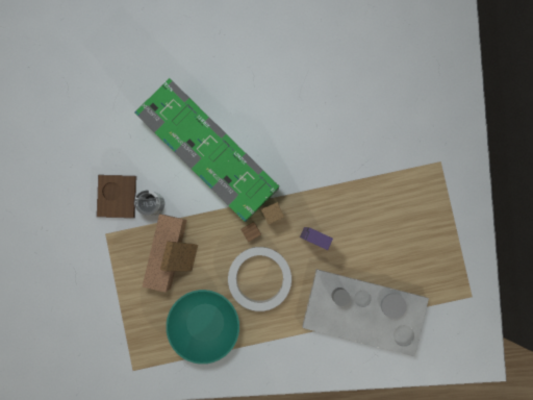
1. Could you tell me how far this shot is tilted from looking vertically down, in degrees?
3°
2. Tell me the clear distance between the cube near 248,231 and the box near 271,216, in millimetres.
17 mm
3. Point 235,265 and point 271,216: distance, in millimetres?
107 mm
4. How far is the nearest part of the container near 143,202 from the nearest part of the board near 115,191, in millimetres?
10 mm
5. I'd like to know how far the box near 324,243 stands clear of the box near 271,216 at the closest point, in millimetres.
38 mm
